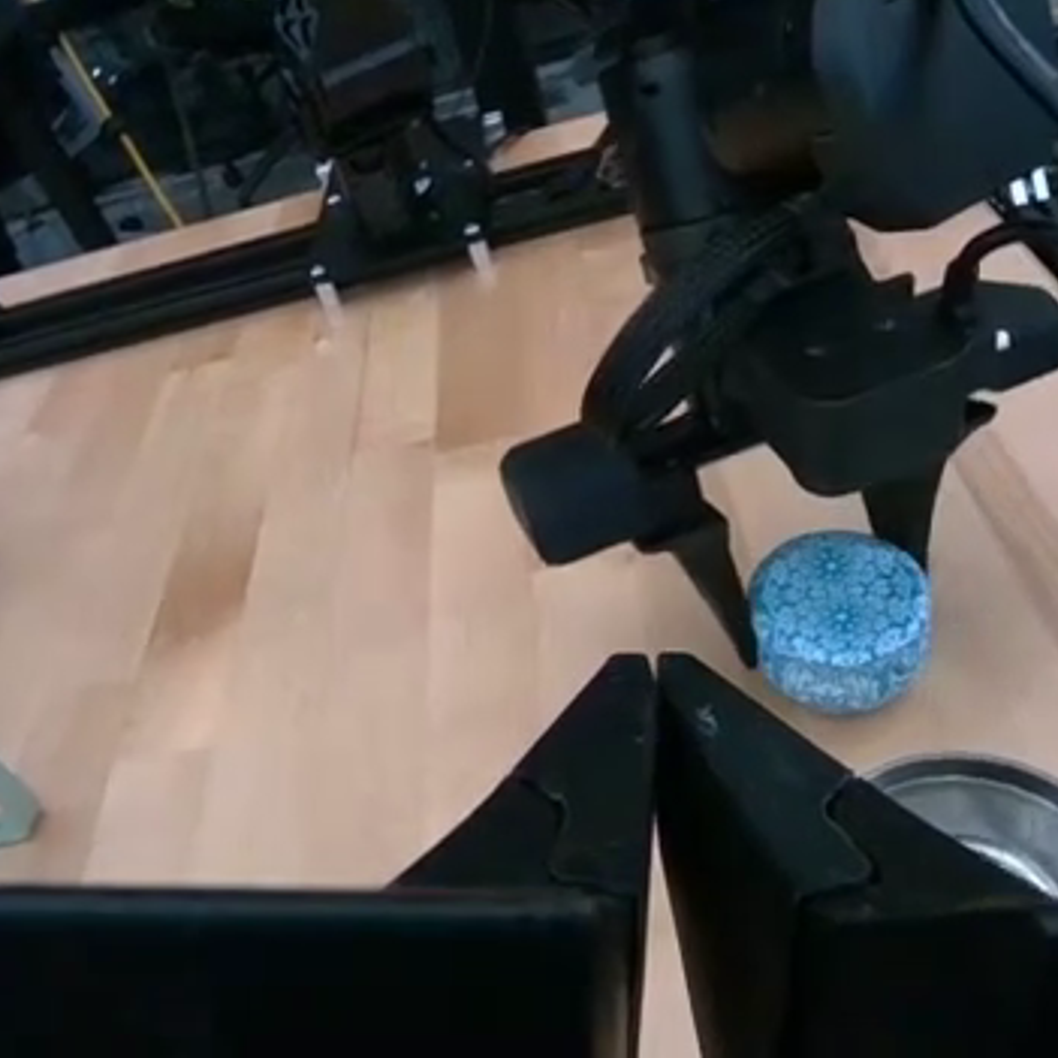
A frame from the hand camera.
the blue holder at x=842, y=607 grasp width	5.8 centimetres
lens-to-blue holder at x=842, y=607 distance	33.9 centimetres
